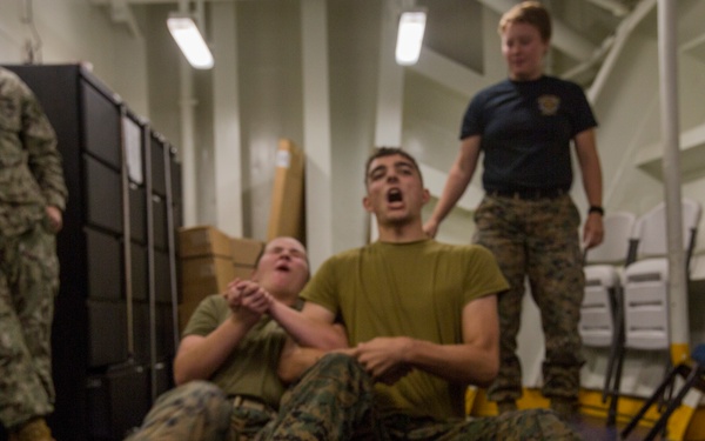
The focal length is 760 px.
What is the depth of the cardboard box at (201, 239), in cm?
507.8
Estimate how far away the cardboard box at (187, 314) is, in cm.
506.2
